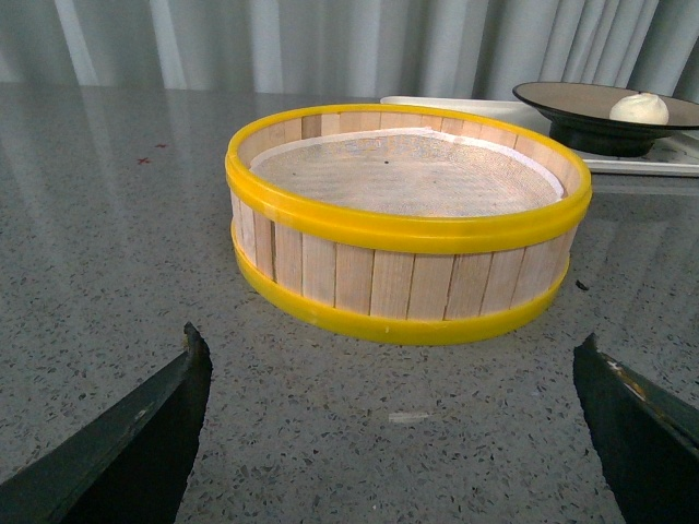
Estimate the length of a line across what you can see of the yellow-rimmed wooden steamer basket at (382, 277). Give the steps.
True span ≈ 17.8 cm
Opposite edges: (232, 210), (572, 239)
Span in the image = √((572 - 232)² + (239 - 210)²) = 341 px
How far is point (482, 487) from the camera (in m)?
0.151
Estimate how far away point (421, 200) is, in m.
0.294
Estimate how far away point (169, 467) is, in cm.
8.0
